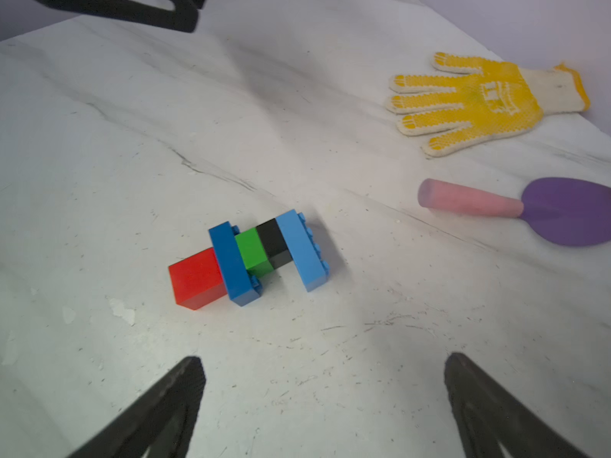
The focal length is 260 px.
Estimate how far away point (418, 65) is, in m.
0.363
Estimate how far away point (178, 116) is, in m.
0.332
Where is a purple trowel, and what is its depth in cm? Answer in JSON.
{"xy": [577, 212], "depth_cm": 25.2}
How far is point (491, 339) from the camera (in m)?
0.218
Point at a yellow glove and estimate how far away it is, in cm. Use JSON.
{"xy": [492, 103], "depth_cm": 32.1}
